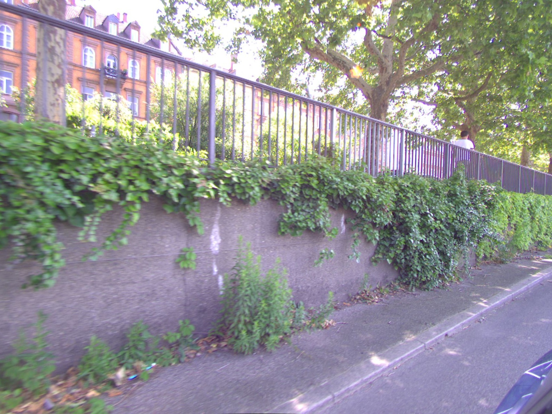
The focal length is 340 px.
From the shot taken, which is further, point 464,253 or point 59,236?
point 464,253

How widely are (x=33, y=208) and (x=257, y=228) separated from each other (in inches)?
82.2

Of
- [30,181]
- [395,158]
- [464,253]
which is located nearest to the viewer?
[30,181]

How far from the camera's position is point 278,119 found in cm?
410

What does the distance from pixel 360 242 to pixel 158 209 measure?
296cm

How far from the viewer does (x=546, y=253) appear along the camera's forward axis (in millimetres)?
10947

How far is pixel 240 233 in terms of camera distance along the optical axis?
3.56 meters

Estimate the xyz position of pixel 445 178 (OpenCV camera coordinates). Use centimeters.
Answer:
(317, -52, 655)

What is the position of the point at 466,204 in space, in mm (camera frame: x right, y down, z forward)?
(3372, -45, 6227)

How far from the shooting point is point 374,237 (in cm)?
478

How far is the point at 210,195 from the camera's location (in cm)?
286

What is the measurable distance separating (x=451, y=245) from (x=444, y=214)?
0.50 meters

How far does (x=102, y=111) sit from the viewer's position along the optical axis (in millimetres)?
2746

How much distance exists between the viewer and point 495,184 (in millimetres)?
8360

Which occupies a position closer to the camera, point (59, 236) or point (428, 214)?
point (59, 236)

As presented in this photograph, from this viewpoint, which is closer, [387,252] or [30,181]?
[30,181]

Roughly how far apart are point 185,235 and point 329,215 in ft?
6.61

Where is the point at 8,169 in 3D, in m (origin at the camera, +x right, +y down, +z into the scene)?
(-1.62, -0.22, 2.00)

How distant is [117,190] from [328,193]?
244 cm

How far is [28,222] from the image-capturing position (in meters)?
2.09

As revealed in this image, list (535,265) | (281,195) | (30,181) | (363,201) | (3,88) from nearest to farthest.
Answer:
(30,181), (3,88), (281,195), (363,201), (535,265)

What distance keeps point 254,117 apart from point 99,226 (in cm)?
202

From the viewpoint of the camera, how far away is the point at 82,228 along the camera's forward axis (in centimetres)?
243
